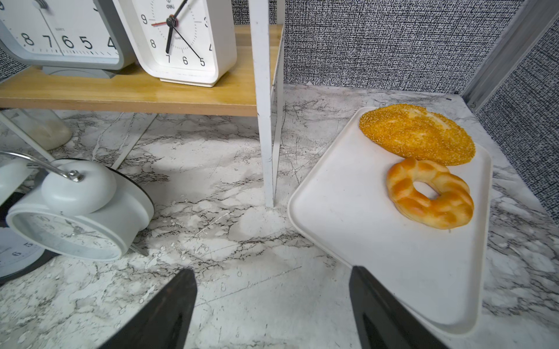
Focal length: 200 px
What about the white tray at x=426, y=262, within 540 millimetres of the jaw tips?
yes
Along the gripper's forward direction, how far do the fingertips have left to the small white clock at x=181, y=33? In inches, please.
about 5.0 inches
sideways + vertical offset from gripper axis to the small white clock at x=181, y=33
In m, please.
0.076 metres to the left, then 0.109 metres up
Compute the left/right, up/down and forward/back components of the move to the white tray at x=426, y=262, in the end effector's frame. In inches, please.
7.2 inches to the right, then 4.3 inches down, then 4.0 inches forward
